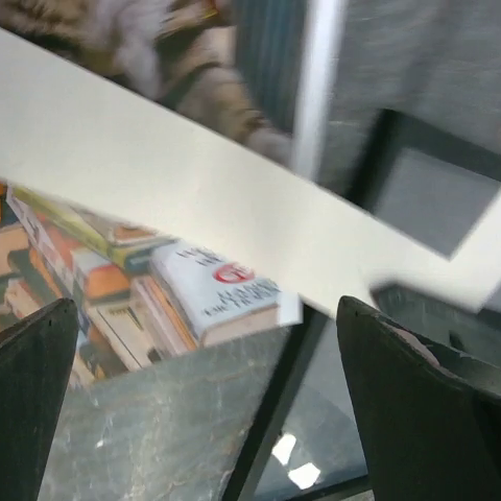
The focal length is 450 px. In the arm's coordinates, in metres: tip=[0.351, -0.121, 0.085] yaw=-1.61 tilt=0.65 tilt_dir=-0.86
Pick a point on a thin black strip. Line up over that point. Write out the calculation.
Thin black strip: pixel (303, 338)
Going straight down, the gripper lands at: (125, 228)
Gap right in the image ≈ 0.113 m
Gap up in the image ≈ -0.102 m
Image right, in the arm's axes = (cos(yaw), sin(yaw)) = (cos(-1.61), sin(-1.61)) = (-0.039, -0.999)
Image up, in the arm's axes = (-sin(yaw), cos(yaw)) = (0.999, -0.039)
Move = gap right × image right + gap up × image up = 0.113 × (-0.039, -0.999) + (-0.102) × (0.999, -0.039) = (-0.106, -0.109) m
Goal = tip + move = (0.351, -0.121) + (-0.106, -0.109) = (0.245, -0.230) m
Length of the move = √((-0.106)² + (-0.109)²) = 0.152 m
Lined up to begin with (within 0.02 m)? 0.152 ≥ 0.02, so no
